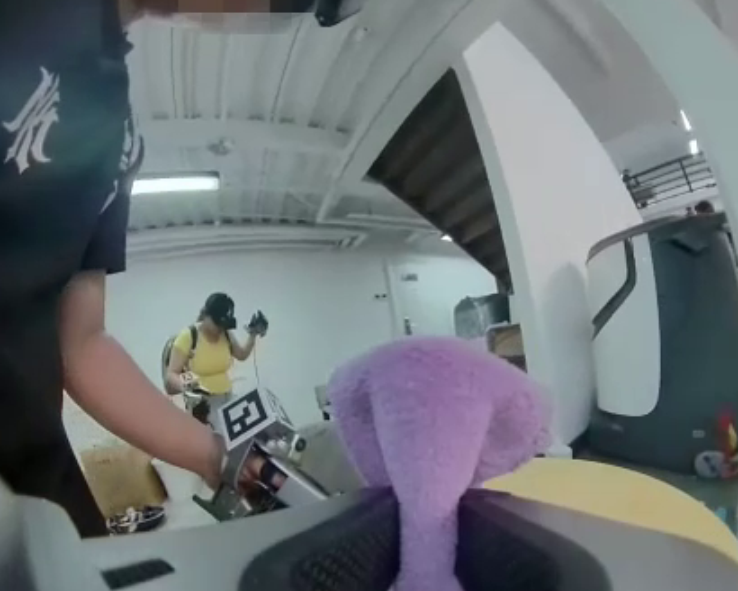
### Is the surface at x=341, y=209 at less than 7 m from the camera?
yes

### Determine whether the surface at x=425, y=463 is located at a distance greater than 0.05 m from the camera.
yes

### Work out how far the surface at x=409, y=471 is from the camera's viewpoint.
0.08 m

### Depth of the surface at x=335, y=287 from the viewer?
3.45 m

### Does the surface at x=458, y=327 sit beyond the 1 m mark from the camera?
yes

